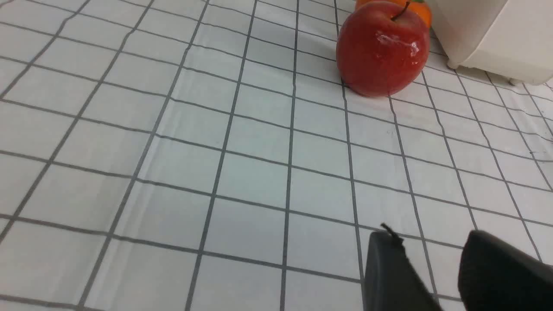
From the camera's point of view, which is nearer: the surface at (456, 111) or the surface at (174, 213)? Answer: The surface at (174, 213) is closer to the camera.
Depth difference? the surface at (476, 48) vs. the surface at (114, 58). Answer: Close to 11.2 centimeters.
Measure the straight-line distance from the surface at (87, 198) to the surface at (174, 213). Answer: About 4.5 centimeters.
